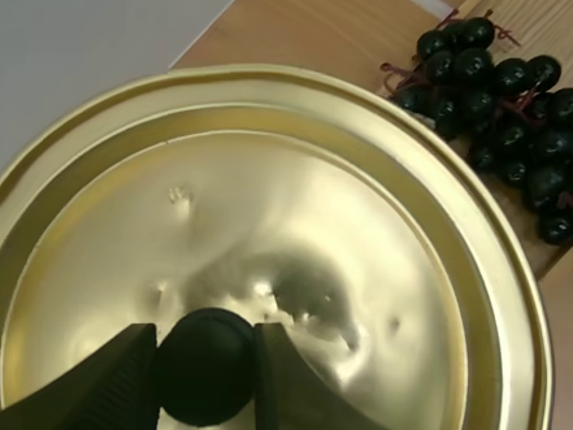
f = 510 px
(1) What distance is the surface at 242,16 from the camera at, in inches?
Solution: 15.7 in.
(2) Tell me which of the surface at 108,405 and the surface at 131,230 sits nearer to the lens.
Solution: The surface at 108,405.
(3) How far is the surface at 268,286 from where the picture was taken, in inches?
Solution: 5.5 in.
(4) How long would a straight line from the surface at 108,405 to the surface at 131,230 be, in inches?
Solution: 2.6 in.
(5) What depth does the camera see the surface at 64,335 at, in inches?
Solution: 5.6 in.
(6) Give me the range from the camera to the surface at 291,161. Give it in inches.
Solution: 5.7 in.
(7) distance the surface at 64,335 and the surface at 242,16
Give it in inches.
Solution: 12.7 in.
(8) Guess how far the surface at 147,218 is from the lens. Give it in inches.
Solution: 5.7 in.
